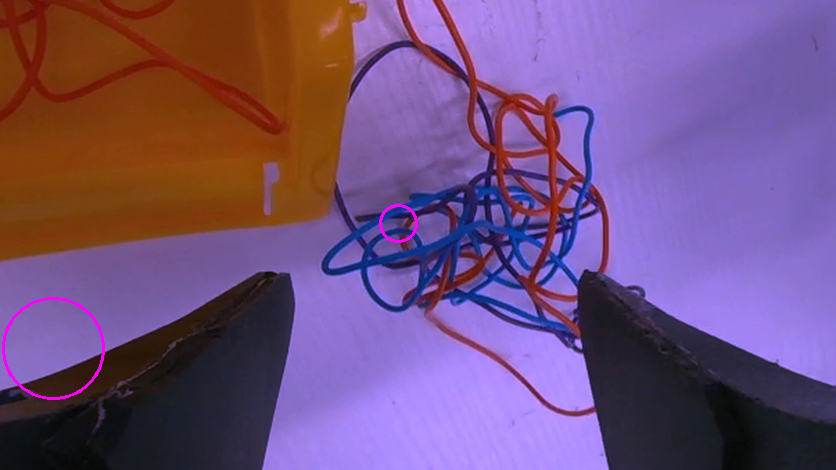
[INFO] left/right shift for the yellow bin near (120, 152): left: 6.8 centimetres
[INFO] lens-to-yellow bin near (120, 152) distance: 13.0 centimetres
